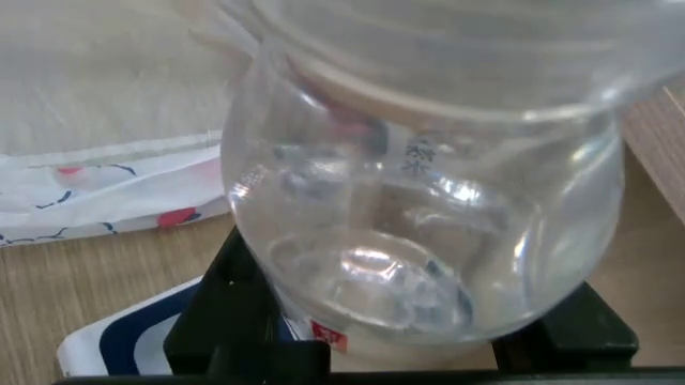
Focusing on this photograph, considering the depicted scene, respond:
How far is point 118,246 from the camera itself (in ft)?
0.789

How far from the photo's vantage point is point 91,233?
0.221m

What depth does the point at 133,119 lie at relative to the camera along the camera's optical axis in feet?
0.948

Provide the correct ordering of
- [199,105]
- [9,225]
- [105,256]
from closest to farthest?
1. [9,225]
2. [105,256]
3. [199,105]

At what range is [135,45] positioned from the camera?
12.29 inches

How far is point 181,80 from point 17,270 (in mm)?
197

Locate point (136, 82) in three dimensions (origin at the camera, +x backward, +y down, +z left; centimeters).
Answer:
(-30.3, -9.5, 18.1)

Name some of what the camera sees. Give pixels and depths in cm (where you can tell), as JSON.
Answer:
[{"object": "bottle", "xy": [428, 214]}, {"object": "scanner", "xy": [118, 342], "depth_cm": 17.3}, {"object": "bag", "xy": [107, 182], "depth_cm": 21.4}]

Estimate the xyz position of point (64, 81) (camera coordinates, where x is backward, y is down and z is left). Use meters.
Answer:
(-0.271, -0.086, 0.220)

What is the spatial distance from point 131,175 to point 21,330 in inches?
4.17

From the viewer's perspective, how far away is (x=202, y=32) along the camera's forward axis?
346 mm

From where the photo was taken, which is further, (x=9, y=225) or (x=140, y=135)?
(x=140, y=135)

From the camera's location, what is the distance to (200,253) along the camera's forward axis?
266 mm

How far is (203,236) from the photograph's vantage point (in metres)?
0.272

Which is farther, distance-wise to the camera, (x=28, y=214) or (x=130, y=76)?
(x=130, y=76)

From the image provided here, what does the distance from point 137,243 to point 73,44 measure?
0.590ft

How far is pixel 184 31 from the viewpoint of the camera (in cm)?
33.9
